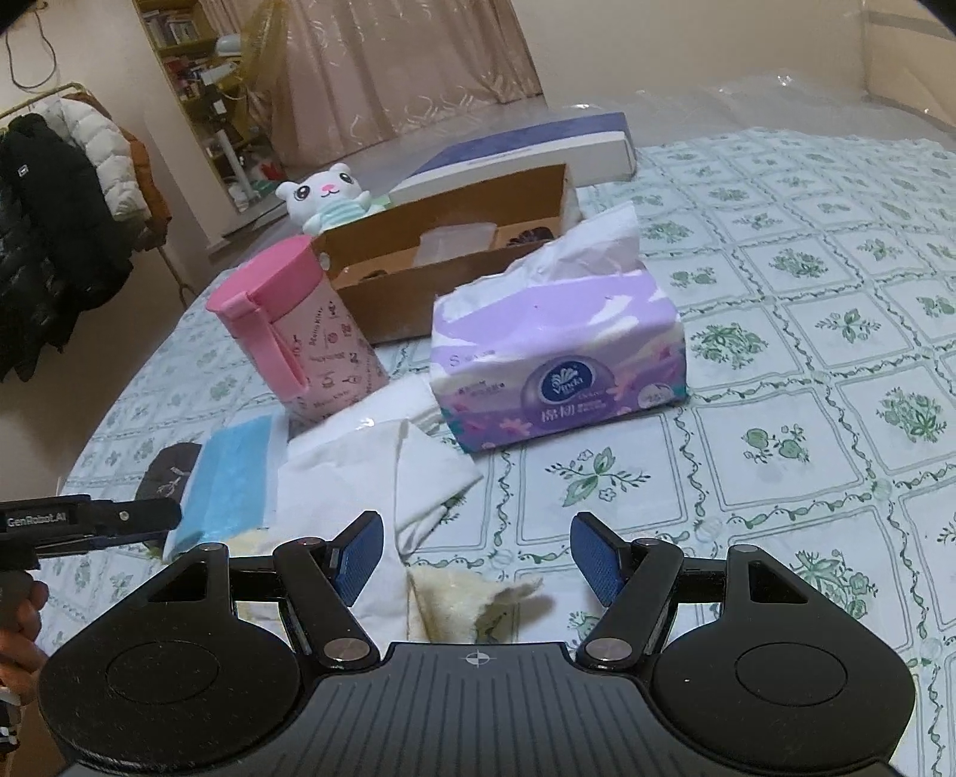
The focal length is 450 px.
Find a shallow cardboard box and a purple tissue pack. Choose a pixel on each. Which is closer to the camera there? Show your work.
Shallow cardboard box: at (389, 295), depth ≈ 35.1 cm
Purple tissue pack: at (579, 352), depth ≈ 21.5 cm
Compare the depths: 21.5 < 35.1
Closer to the camera: purple tissue pack
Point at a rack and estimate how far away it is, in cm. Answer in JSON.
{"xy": [174, 274], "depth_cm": 142.1}
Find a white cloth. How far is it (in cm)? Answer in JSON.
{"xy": [386, 468], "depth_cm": 25.3}
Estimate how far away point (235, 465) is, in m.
0.301
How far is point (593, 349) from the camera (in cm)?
21.4
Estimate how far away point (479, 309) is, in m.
0.245
